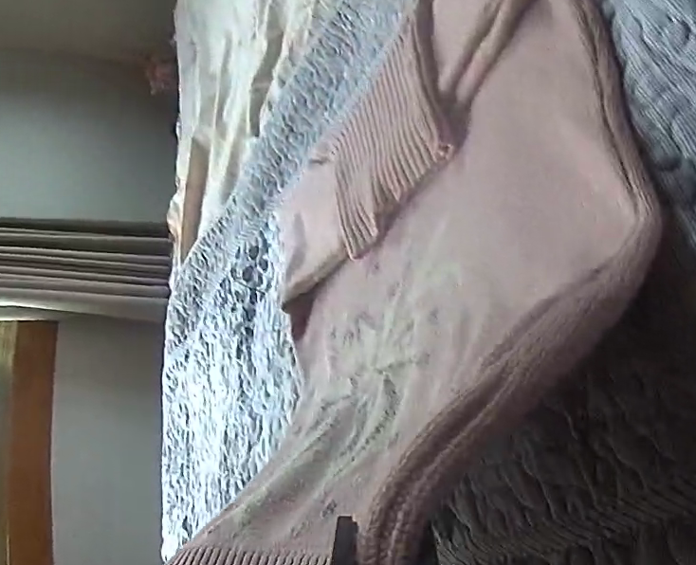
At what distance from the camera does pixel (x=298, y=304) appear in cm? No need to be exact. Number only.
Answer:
61
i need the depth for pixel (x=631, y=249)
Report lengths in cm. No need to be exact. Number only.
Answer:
22
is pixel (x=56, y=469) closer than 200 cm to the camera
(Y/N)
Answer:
Y
